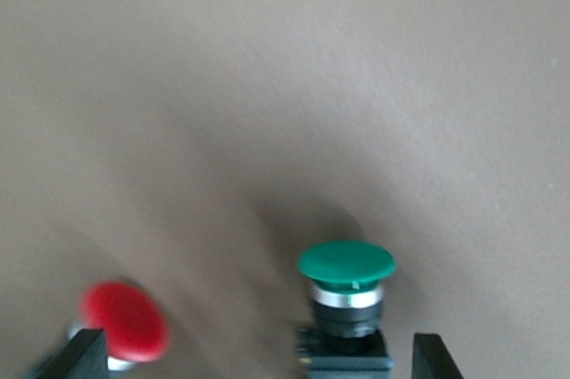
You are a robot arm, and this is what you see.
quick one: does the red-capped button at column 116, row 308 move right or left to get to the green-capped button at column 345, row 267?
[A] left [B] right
[B] right
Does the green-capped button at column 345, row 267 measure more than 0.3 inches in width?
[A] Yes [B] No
[A] Yes
